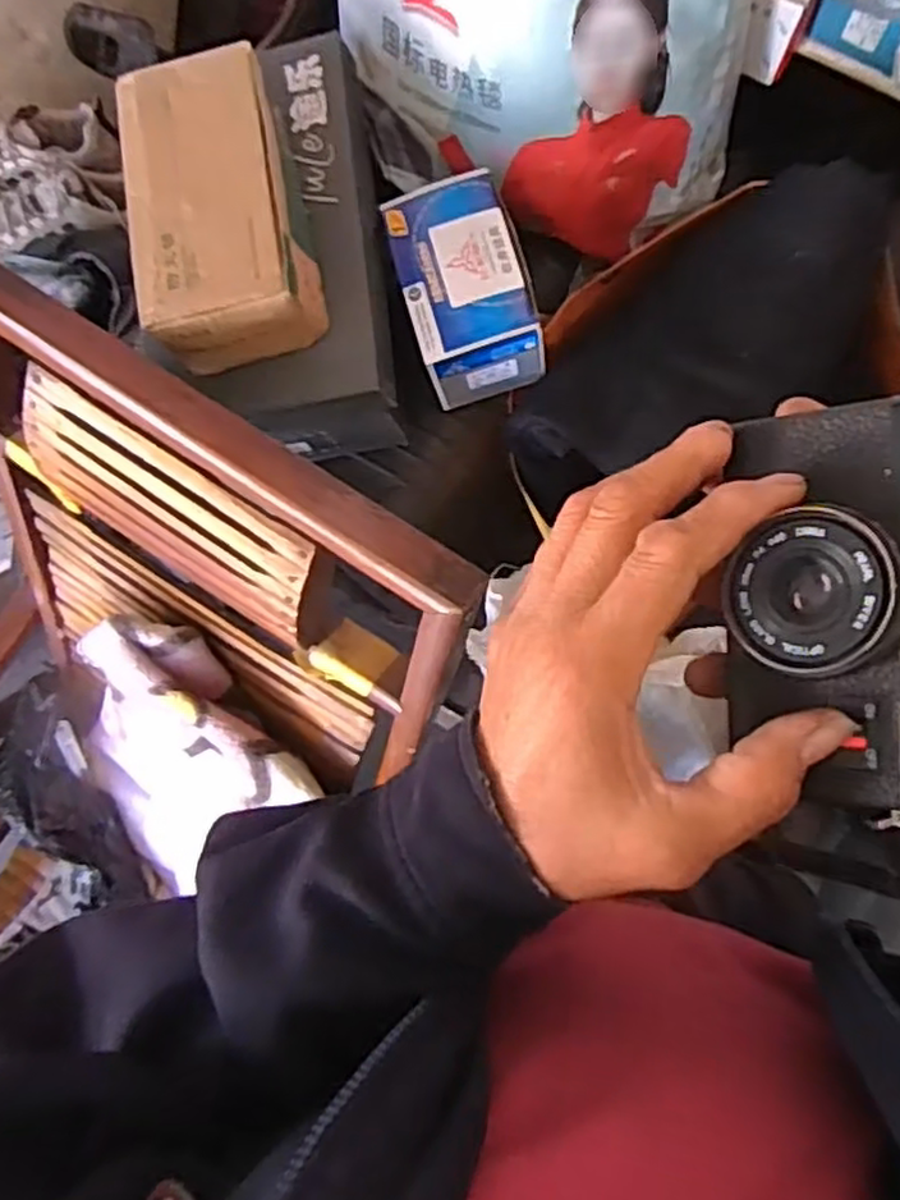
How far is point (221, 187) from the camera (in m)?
0.576
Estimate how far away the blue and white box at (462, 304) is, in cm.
66.9
